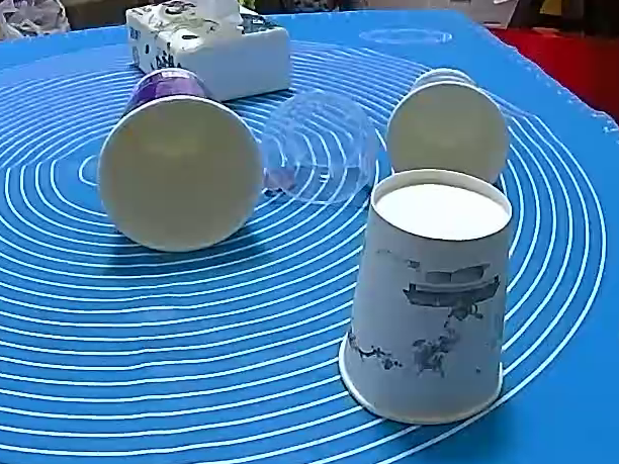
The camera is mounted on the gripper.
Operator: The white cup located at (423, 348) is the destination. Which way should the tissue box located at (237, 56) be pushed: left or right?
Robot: right
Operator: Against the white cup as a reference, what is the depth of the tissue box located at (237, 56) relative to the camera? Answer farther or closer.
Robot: farther
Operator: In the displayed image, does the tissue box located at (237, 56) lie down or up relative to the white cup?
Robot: up
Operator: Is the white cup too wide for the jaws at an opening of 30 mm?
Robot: Yes.
